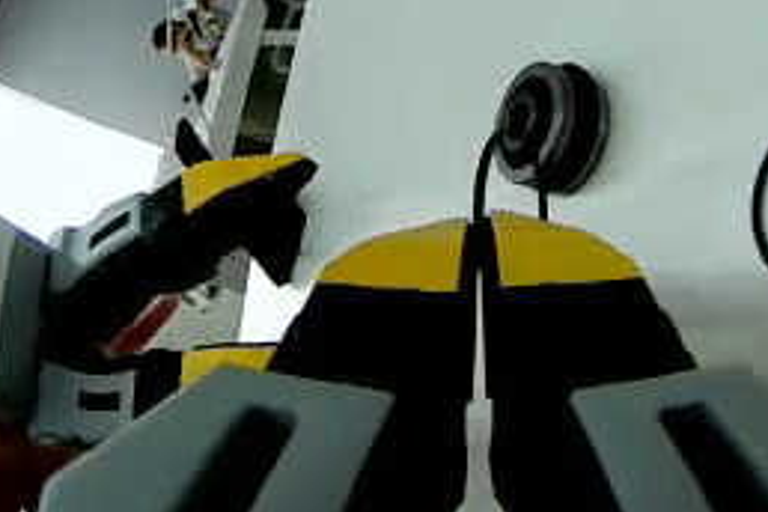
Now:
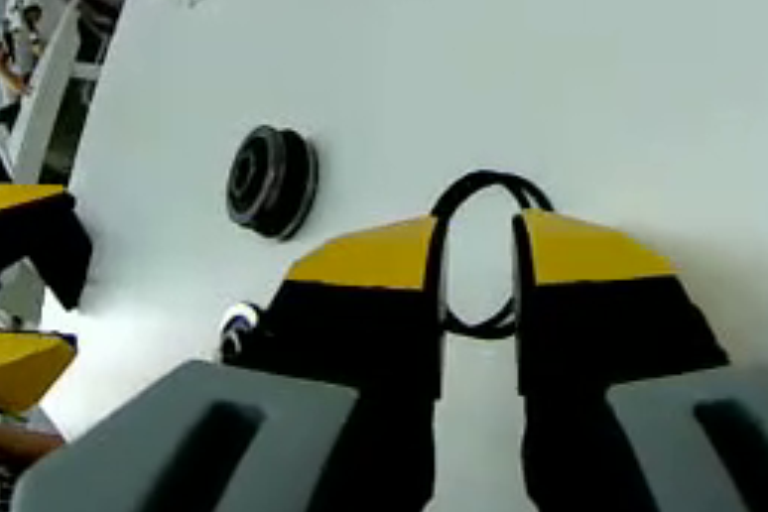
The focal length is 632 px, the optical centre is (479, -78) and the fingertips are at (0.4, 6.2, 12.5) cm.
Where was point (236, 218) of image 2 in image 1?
[510, 175]
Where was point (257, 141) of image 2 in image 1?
[532, 81]
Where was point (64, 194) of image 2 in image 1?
[302, 164]
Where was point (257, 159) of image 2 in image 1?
[537, 102]
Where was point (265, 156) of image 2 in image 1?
[549, 98]
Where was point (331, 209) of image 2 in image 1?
[632, 156]
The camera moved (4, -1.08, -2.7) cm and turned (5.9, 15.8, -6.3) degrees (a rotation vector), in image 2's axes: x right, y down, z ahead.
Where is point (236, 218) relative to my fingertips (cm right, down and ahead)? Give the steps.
Match in image 1: (510, 175)
Lens distortion: too large to triangulate
Depth by eye ≈ 20.5 cm
Right of the camera ≈ -9.1 cm
Down from the camera ≈ 11.1 cm
From the fingertips = (right, down, depth) - fingertips = (-9.1, 11.1, 20.5) - (0.4, 6.2, 12.5) = (-9.5, 4.9, 8.0) cm
If I closed now, would that point be between the fingertips? no
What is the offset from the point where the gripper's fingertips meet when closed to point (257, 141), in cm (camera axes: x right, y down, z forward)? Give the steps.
Match in image 1: (532, 81)
Lens distortion: too large to triangulate
Depth by eye ≈ 21.9 cm
Right of the camera ≈ -8.4 cm
Down from the camera ≈ 8.3 cm
From the fingertips = (right, down, depth) - fingertips = (-8.4, 8.3, 21.9) - (0.4, 6.2, 12.5) = (-8.8, 2.1, 9.4) cm
If I closed now, would that point be between the fingertips? no
